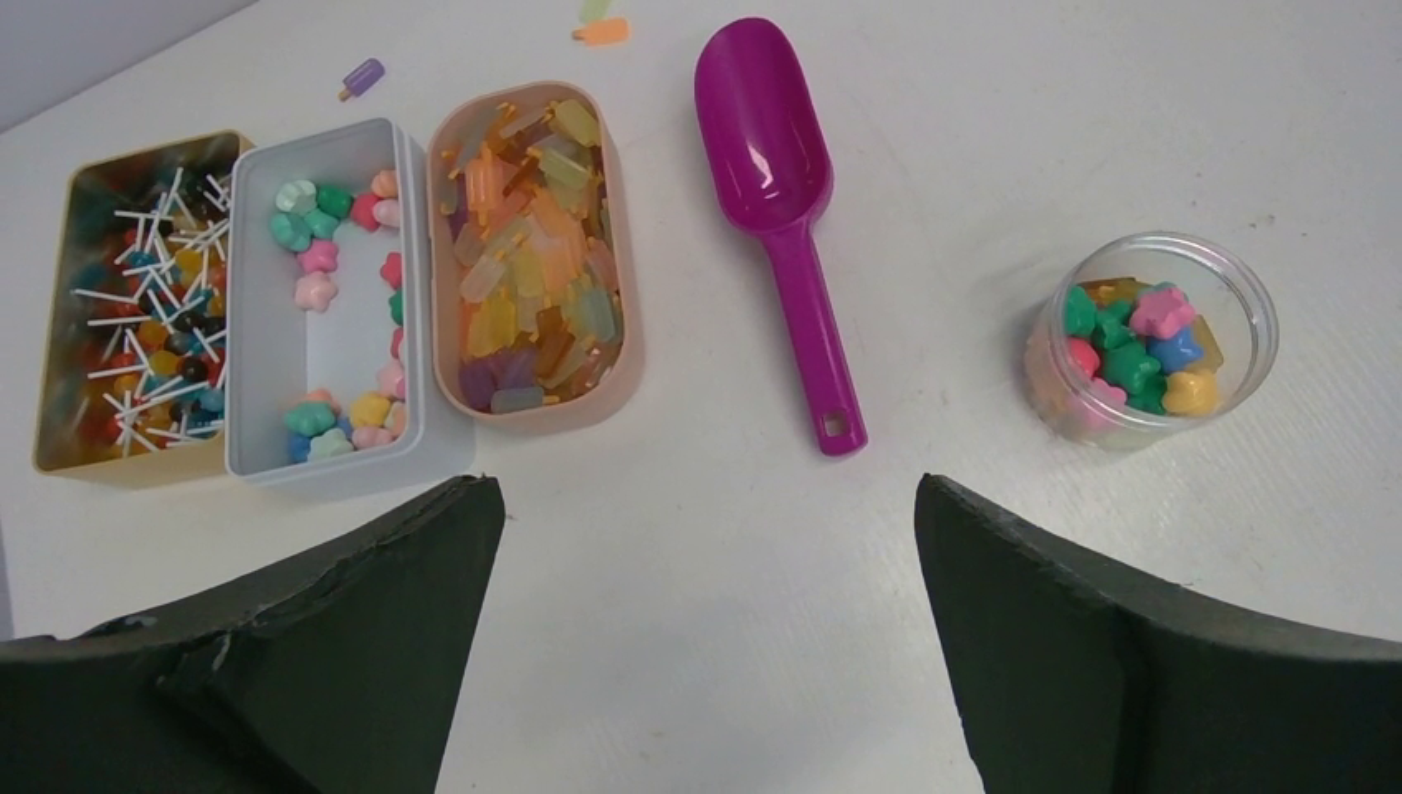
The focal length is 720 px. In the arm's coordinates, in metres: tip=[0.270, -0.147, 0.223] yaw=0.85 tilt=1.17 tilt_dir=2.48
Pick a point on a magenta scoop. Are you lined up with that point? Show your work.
Magenta scoop: at (761, 136)
Where the gripper would land, going straight down: (764, 565)
Offset right in the picture ≈ 0.004 m
Offset up in the picture ≈ 0.207 m
Picture right, in the arm's axes = (cos(yaw), sin(yaw)) = (cos(0.85), sin(0.85)) = (0.660, 0.751)
Picture up, in the arm's axes = (-sin(yaw), cos(yaw)) = (-0.751, 0.660)
Move = offset right · picture right + offset up · picture up = 0.004 · (0.660, 0.751) + 0.207 · (-0.751, 0.660) = (-0.153, 0.140) m
New position = tip + move = (0.270, -0.147) + (-0.153, 0.140) = (0.117, -0.007) m
Length of the move = √((-0.153)² + 0.140²) = 0.207 m
Lined up (within 0.02 m)? 0.207 ≥ 0.02, so no
